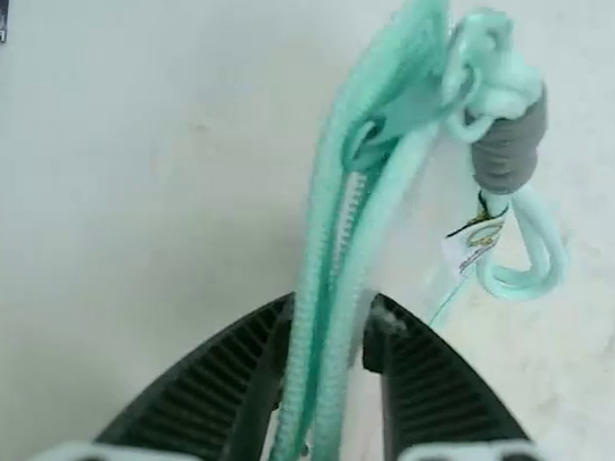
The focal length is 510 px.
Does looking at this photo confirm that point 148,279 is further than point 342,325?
Yes

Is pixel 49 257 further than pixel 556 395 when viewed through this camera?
Yes

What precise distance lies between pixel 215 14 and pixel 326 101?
0.096 m

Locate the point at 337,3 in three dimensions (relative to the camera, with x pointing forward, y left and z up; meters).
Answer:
(0.310, -0.018, 0.137)

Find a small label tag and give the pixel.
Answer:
[471,244]

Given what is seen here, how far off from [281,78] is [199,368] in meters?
0.246

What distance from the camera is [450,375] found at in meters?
0.099

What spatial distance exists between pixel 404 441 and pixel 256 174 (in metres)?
0.248

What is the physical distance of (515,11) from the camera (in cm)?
28.0

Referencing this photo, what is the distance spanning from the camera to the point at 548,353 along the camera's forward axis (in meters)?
0.264

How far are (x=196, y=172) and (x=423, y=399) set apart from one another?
262 mm

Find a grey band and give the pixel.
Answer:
[508,144]

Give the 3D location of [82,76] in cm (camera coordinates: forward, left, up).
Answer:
(35.5, 15.1, 10.4)

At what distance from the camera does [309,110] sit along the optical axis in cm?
31.0

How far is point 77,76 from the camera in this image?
0.356 meters

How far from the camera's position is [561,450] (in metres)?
0.260

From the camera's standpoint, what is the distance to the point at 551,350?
264 millimetres

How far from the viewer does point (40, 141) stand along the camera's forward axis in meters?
0.359

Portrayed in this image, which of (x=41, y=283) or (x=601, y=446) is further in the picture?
(x=41, y=283)
